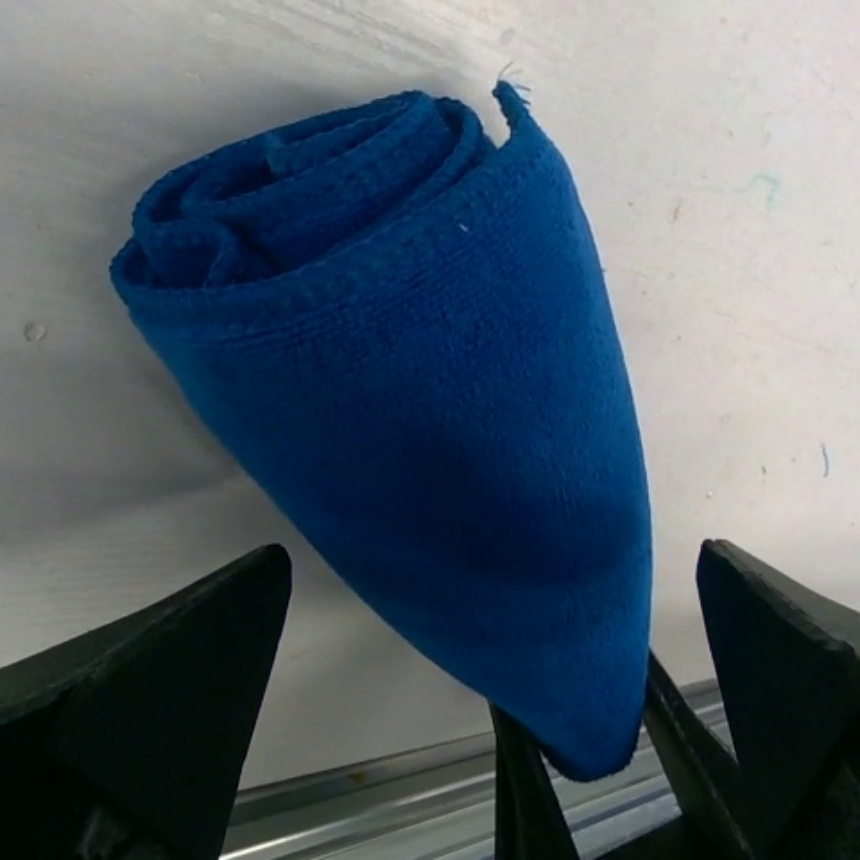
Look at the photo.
The blue towel has a depth from the camera of ten centimetres.
The maximum extent of the blue towel is roughly fifteen centimetres.
To grasp the blue towel, the gripper must open about seven centimetres.
